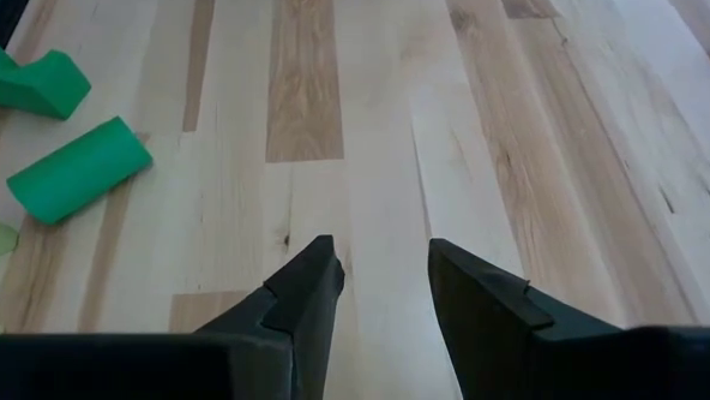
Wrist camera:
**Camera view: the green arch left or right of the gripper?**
left

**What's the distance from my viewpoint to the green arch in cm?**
approximately 21.8 cm

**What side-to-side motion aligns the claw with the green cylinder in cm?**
14.8 cm to the left

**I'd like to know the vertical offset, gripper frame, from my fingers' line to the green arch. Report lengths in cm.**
3.6 cm up

